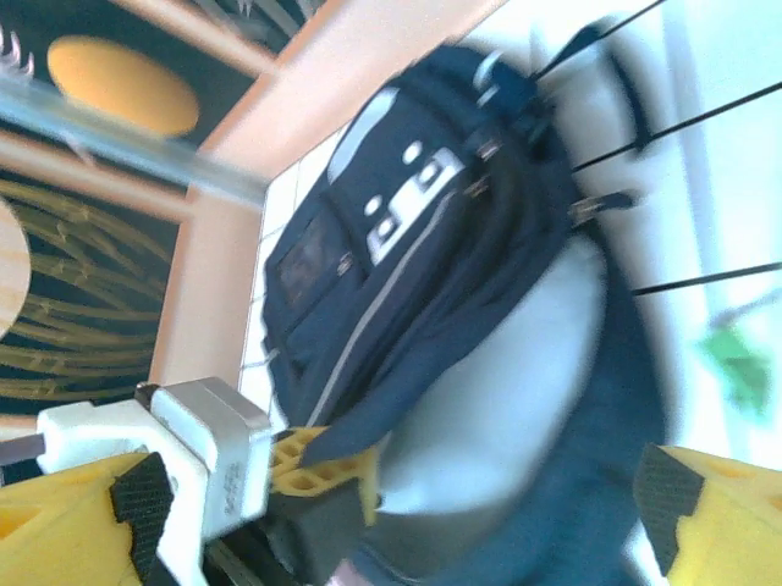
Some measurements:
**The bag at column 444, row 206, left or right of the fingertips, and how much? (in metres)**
0.038 metres right

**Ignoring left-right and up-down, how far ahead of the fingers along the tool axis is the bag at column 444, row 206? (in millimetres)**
~296 millimetres

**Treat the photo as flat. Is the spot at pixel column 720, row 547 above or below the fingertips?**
below

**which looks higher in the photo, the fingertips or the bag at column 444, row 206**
the bag at column 444, row 206

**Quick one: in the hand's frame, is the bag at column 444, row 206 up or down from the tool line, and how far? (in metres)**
0.031 metres down

